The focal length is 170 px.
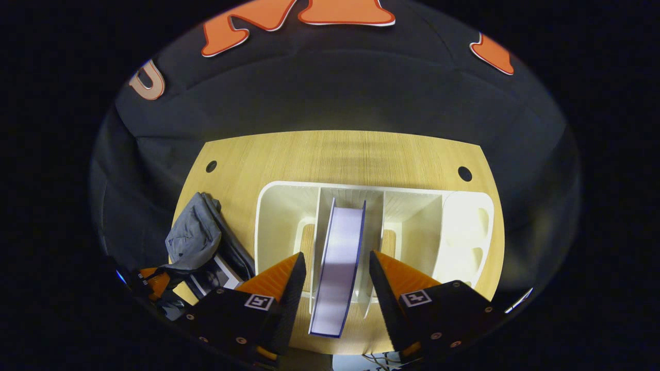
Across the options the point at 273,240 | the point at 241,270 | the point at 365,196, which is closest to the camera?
the point at 365,196

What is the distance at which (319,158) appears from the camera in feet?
1.487

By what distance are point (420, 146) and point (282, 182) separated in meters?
0.414

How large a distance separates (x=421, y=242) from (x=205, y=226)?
1.644 ft

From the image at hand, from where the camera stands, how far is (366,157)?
1.431 feet

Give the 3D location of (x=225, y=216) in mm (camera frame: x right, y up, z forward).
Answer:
(-316, -91, 419)

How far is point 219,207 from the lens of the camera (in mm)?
430

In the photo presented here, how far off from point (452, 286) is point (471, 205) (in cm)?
18.1

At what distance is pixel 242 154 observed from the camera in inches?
20.19

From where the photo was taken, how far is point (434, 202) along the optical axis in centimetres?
19.7

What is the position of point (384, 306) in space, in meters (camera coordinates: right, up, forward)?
(0.033, -0.081, 0.074)

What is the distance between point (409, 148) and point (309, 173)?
0.298 metres

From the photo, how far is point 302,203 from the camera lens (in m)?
0.283

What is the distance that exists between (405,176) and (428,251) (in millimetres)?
255

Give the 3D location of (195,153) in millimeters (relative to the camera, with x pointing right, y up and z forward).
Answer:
(-682, 205, 614)

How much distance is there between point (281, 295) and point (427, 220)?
0.223 metres

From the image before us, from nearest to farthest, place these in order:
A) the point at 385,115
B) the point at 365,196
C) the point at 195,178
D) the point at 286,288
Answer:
1. the point at 286,288
2. the point at 365,196
3. the point at 385,115
4. the point at 195,178

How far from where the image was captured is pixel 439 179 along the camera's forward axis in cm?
38.4

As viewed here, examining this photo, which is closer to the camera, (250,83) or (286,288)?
(286,288)

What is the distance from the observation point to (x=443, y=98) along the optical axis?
27.4 centimetres

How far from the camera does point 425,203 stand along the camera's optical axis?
0.213 meters

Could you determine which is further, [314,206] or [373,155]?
[373,155]

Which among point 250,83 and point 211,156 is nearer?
point 250,83
